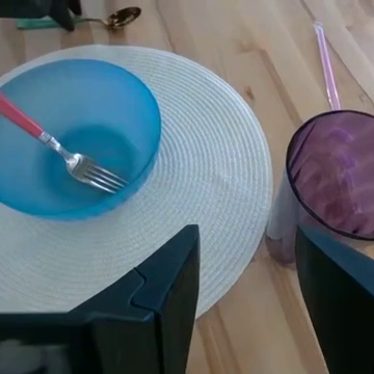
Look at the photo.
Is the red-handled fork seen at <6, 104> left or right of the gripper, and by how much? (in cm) left 21.5 cm
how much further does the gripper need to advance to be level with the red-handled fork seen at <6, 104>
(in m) about 0.227 m
